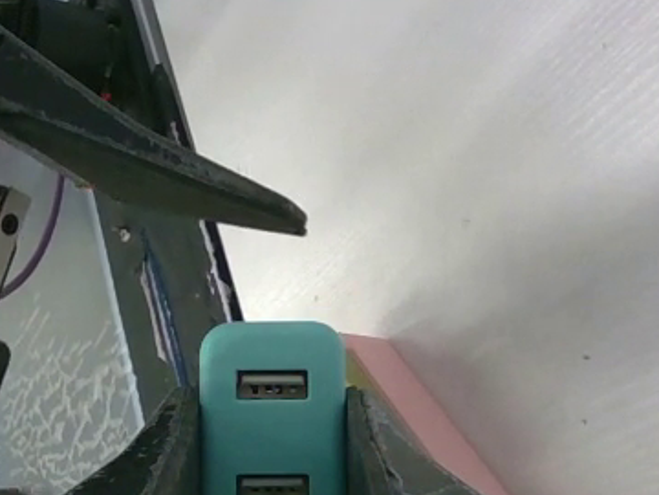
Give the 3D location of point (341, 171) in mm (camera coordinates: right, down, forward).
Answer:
(5, -34, 363)

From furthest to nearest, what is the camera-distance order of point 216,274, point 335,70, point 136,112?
point 136,112 → point 216,274 → point 335,70

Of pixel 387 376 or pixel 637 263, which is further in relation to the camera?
pixel 387 376

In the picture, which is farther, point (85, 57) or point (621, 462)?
point (85, 57)

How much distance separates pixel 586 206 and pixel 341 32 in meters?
0.157

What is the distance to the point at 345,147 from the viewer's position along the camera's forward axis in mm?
363

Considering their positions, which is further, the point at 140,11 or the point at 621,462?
the point at 140,11

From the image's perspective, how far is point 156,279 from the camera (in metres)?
0.486

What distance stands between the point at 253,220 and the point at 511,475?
14.6cm

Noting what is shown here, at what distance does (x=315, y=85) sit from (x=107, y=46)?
0.209 metres

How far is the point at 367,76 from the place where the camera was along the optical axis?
1.164ft

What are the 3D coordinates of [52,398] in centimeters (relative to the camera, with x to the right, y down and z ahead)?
(-22.4, 12.1, 61.7)

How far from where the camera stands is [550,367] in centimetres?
26.8

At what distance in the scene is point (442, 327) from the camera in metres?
0.307

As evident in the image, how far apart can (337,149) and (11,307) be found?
0.464 meters

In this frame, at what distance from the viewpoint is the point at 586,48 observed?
27.0cm

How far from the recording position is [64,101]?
17.2cm

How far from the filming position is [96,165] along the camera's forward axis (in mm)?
187

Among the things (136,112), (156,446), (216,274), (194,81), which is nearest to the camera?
(156,446)

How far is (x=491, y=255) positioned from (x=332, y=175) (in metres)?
0.102

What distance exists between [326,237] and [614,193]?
0.143 m

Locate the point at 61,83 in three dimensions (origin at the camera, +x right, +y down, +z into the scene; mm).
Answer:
(-59, -36, 173)

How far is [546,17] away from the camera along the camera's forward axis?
0.283m
